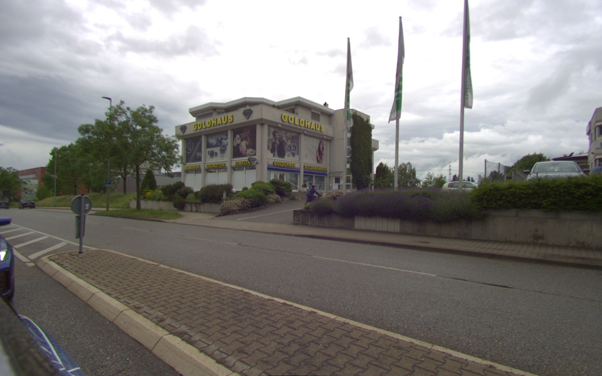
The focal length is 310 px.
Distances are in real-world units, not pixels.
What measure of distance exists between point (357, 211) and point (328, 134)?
1156 inches

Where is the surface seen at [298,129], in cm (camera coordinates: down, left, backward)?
(-655, -25, -3680)

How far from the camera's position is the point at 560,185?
29.7ft

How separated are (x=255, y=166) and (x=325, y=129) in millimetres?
12237

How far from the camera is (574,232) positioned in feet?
28.8

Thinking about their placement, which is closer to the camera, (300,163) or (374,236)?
(374,236)

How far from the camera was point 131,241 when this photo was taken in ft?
33.9

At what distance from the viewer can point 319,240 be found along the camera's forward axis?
1118 cm

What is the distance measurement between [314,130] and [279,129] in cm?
553

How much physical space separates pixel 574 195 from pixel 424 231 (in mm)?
4309

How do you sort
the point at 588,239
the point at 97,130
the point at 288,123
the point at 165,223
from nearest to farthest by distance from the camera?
the point at 588,239 < the point at 165,223 < the point at 97,130 < the point at 288,123

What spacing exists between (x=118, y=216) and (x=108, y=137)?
5998 millimetres

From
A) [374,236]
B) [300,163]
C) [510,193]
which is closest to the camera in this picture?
[510,193]

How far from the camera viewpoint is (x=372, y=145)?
51.1m

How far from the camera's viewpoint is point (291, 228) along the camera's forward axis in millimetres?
14441

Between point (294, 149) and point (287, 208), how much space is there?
14.6 metres

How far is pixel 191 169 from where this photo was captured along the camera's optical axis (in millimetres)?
41223

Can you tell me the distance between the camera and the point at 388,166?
44.5m

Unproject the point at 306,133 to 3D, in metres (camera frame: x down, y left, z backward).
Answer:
(-6.27, -1.20, -37.80)

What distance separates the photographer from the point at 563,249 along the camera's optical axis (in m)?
8.60

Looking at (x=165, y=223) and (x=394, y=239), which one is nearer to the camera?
(x=394, y=239)

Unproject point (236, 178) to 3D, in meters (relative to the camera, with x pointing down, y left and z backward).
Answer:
(-0.96, 6.81, -35.86)

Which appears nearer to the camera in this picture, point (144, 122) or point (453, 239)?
point (453, 239)
